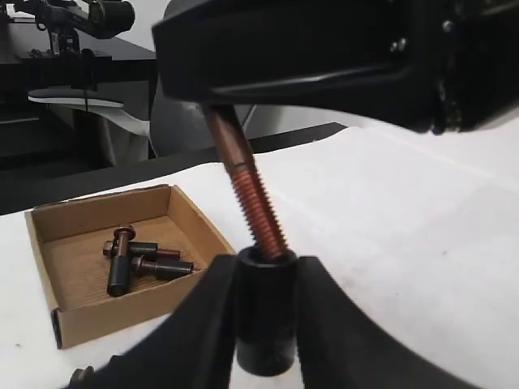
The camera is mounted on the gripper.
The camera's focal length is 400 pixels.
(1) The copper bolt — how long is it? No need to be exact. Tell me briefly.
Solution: Looks like 5 centimeters.
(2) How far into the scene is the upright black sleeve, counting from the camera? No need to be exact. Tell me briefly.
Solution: Maybe 11 centimeters.
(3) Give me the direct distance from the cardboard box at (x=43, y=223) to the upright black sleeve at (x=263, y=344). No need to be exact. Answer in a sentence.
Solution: It's about 38 centimeters.
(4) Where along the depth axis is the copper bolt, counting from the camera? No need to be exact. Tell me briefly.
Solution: About 11 centimeters.
